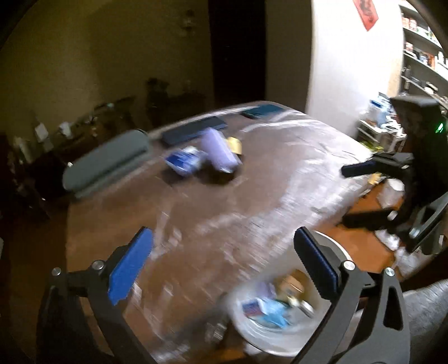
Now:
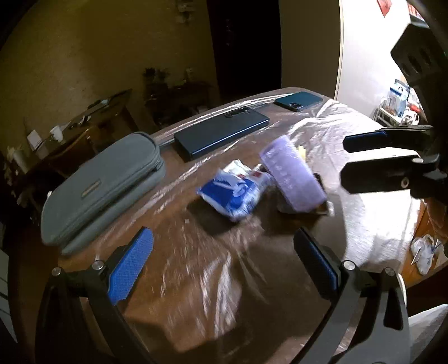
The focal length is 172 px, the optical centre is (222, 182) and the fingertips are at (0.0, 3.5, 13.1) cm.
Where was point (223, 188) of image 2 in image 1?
[177, 157]
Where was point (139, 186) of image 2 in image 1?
[133, 160]
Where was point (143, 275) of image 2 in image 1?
[125, 206]
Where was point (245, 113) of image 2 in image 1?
[211, 120]
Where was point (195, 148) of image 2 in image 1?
[173, 141]
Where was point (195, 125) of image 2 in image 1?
[176, 127]
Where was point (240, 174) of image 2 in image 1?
[190, 152]
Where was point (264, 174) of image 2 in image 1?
[204, 152]
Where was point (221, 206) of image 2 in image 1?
[176, 167]
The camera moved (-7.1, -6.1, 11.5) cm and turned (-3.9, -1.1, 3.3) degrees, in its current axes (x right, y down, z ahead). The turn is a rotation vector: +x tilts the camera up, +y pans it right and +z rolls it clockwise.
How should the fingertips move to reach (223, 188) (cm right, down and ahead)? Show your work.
In image 1: (177, 157)
Lens distortion: small
With the camera's turn undone = (177, 157) rotated by (3.9, 1.1, -3.3) degrees = (178, 148)
Parallax in x = 178 - 223 = -45 px
Pixels from centre = 178 - 222 = -44 px
Depth = (focal length * move right - pixels from centre * move ahead) / parallax = (172 * (-7.1) - (-44) * 11.5) / (-45) = (-1221.2 - (-506)) / (-45) = -715.2 / (-45) = 15.9 cm
Right of the camera = (x - centre x) * depth / focal length = (223 - 222) * 15.9 / 172 = 0.1 cm
Down from the camera = (y - centre y) * depth / focal length = (188 - 182) * 15.9 / 172 = 0.6 cm
Offset = (right, down, depth) - fingertips = (0.1, 0.6, 15.9) - (0.0, 3.5, 13.1) = (0.1, -2.9, 2.8) cm
Between the fingers? no
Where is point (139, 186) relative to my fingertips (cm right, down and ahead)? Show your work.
In image 1: (133, 160)
Lens distortion: too large to triangulate
Depth by eye ~ 19.5 cm
Right of the camera ~ -10.3 cm
Down from the camera ~ 0.5 cm
Offset = (right, down, depth) - fingertips = (-10.3, 0.5, 19.5) - (0.0, 3.5, 13.1) = (-10.3, -3.0, 6.4) cm
Between the fingers? no
